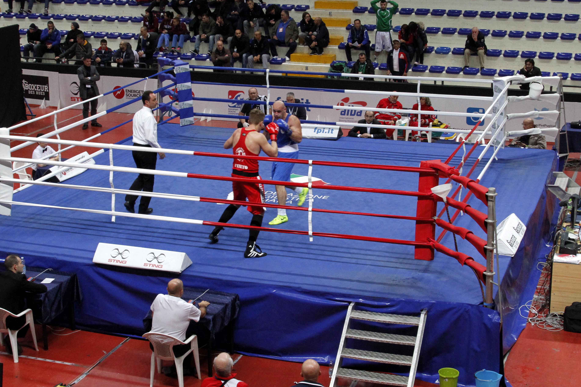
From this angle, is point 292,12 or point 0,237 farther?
point 292,12

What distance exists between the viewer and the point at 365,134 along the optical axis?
11.7 m

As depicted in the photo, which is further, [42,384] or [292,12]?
[292,12]

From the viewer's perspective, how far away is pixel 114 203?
8.17 metres

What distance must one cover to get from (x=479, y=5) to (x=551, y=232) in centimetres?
831

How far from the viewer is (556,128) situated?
1057 centimetres

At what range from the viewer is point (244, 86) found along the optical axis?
1472 cm

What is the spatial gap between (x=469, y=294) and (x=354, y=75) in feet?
18.0

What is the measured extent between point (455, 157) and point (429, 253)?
3452 millimetres

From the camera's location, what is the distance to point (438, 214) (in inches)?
288

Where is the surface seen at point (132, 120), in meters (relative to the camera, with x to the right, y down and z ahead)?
(-2.47, -1.13, 11.15)

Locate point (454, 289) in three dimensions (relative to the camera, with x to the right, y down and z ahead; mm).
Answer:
(1376, 805, 6127)

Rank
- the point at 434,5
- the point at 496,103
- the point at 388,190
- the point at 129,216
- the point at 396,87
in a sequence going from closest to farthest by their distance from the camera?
the point at 388,190 → the point at 129,216 → the point at 496,103 → the point at 396,87 → the point at 434,5

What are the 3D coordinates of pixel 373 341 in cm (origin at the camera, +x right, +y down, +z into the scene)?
(68, 122, 601)

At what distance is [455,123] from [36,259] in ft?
28.7

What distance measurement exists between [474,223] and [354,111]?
6.15 meters

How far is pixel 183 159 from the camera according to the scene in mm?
9689

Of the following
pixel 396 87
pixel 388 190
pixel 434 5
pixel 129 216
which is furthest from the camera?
pixel 434 5

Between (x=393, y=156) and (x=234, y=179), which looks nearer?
(x=234, y=179)

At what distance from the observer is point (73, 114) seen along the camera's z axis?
15769 mm

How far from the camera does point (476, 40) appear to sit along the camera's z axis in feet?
49.2

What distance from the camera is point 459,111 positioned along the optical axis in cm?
1361

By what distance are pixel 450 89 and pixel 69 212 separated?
8084 mm
